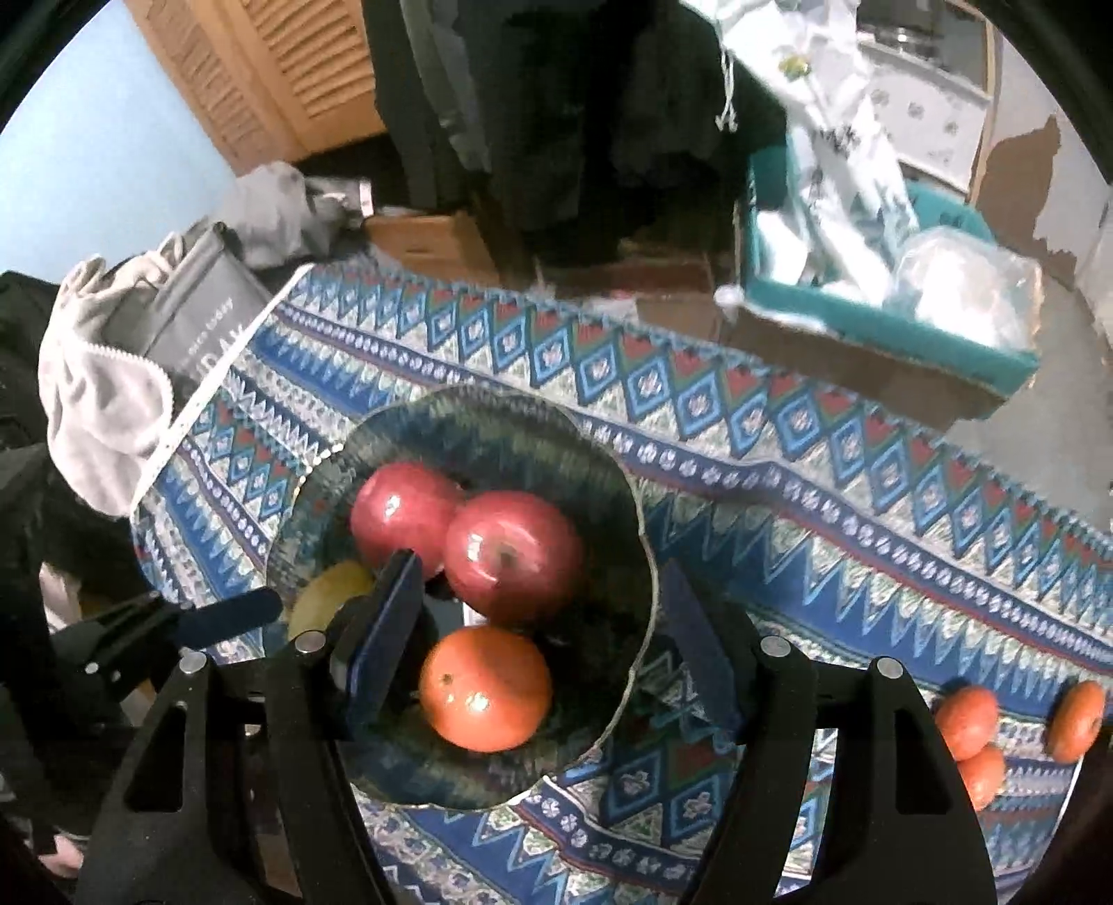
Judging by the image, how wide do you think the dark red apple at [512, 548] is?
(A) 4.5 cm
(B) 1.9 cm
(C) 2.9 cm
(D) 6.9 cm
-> (D)
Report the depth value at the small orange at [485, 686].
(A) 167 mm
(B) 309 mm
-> (A)
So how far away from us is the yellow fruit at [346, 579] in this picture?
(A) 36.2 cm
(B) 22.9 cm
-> (B)
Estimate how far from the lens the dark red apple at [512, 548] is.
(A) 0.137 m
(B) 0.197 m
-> (B)
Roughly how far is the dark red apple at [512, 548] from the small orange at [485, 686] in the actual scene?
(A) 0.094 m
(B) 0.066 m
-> (B)
